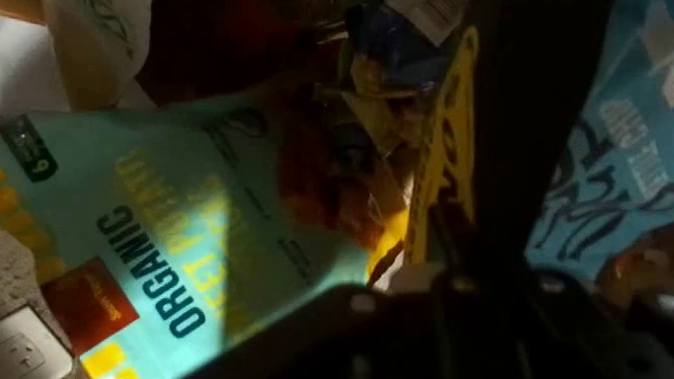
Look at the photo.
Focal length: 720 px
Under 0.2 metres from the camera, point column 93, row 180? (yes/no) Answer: No
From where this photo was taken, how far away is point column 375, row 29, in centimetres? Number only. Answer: 47.2
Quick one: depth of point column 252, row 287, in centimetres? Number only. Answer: 44.6
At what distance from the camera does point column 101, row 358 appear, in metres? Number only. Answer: 0.398
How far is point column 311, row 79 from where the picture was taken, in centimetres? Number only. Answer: 52.1
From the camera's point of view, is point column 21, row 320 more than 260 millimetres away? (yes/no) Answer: Yes
